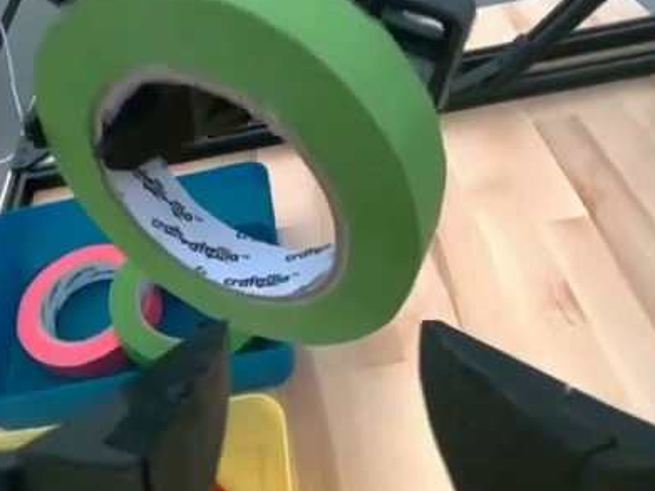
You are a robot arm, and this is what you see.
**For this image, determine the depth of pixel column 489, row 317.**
42.6 centimetres.

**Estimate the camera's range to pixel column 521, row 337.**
41.4 centimetres.

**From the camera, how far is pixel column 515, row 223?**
48.2 centimetres.

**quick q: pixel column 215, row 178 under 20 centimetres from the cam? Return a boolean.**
False

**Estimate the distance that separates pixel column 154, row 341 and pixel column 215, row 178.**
14.8 centimetres.

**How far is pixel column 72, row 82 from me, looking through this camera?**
13.7 centimetres.

